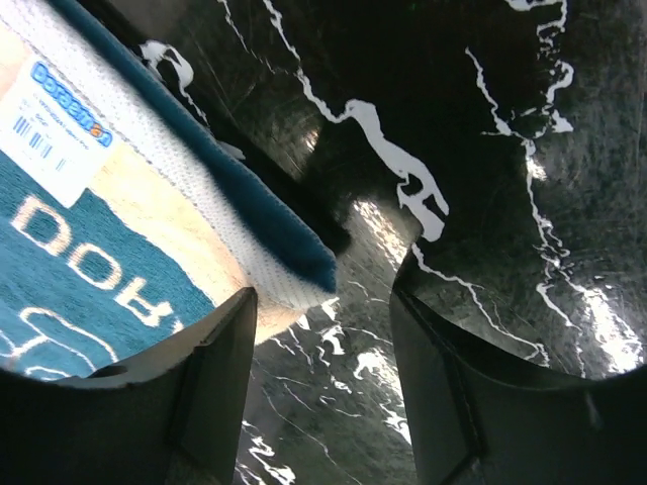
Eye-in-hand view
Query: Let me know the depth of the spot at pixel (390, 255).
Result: 14.0 centimetres
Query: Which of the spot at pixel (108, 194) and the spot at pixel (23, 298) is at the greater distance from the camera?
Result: the spot at pixel (23, 298)
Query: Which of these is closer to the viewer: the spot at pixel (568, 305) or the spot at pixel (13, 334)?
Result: the spot at pixel (568, 305)
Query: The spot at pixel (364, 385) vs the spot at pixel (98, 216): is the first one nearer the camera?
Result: no
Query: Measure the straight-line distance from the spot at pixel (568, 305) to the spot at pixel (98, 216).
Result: 17.6 centimetres
